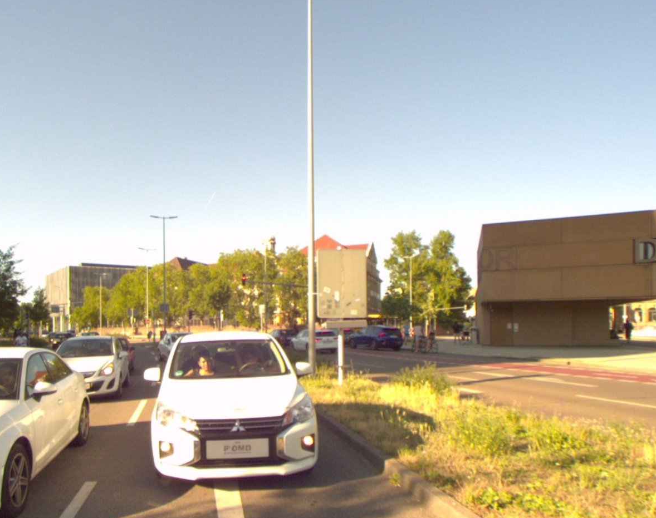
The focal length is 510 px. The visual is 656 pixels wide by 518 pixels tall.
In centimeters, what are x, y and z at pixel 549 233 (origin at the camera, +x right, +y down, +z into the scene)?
(1214, -111, 3317)

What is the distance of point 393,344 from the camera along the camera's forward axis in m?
32.3

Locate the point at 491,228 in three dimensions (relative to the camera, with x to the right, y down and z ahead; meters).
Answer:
(9.25, -1.51, 33.90)

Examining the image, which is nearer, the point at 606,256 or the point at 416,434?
the point at 416,434

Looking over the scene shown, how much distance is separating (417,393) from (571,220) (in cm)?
2547

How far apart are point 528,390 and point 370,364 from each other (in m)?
9.55

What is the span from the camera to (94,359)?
1083 cm

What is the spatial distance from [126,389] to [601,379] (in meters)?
13.5

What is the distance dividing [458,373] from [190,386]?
1355 centimetres

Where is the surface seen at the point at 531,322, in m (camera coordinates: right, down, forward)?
(12.53, 4.42, 36.02)

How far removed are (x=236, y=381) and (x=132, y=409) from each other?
4863mm

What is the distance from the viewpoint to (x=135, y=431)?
24.8 ft

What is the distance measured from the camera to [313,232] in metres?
14.7

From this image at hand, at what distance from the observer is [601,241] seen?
32.6 m

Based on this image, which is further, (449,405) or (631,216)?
(631,216)

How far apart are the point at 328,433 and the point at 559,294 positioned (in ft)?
93.1

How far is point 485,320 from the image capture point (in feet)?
120

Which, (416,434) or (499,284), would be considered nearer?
(416,434)

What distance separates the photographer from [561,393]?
13.0m

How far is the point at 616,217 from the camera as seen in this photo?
107 ft

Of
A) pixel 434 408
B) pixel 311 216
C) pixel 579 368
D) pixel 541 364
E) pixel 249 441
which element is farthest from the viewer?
pixel 541 364

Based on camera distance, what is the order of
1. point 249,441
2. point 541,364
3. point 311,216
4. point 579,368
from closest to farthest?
point 249,441 → point 311,216 → point 579,368 → point 541,364

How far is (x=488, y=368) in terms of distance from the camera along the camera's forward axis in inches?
784
